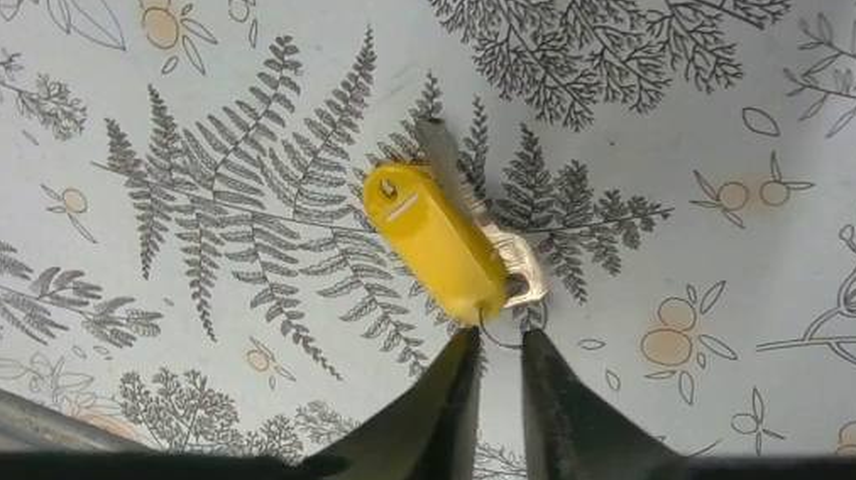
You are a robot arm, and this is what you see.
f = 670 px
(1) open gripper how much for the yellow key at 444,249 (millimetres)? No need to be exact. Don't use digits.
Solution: Nineteen millimetres.
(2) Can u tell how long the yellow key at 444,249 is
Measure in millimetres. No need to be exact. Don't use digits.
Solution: Forty-six millimetres.
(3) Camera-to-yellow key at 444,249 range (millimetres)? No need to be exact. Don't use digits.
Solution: One hundred sixty-two millimetres.
